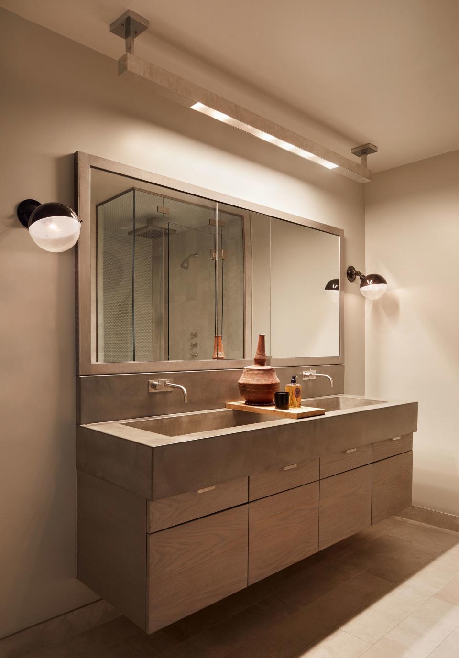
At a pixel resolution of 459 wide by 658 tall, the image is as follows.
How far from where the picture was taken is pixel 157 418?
2113 mm

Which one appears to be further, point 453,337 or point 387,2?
point 453,337

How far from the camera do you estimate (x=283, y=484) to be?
203 centimetres

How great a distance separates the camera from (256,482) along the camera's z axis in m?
1.90

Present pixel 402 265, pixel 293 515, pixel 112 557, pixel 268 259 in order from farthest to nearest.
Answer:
pixel 402 265
pixel 268 259
pixel 293 515
pixel 112 557

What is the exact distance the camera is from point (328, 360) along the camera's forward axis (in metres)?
3.20

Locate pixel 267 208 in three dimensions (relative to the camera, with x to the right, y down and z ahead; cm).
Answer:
(23, -71, 278)

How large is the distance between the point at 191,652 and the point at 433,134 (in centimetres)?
304

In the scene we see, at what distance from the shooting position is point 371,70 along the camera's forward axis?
7.34 feet

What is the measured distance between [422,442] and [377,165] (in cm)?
202

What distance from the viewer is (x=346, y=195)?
345 cm

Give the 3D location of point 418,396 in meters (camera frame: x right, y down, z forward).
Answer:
(1.33, 0.48, 3.31)

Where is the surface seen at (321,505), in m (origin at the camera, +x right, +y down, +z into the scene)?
(0.43, 0.84, 2.22)

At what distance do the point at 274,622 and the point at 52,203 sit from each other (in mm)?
1949

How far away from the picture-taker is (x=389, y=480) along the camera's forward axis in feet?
8.71

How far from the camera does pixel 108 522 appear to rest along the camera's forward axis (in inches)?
68.9

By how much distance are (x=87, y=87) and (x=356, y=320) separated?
2380 mm

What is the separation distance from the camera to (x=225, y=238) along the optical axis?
2.54 metres

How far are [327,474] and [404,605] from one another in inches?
26.9

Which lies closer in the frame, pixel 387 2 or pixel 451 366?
pixel 387 2

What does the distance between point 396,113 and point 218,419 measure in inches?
77.7

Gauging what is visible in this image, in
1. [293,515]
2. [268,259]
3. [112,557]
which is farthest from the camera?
[268,259]

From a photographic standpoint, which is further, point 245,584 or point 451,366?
point 451,366
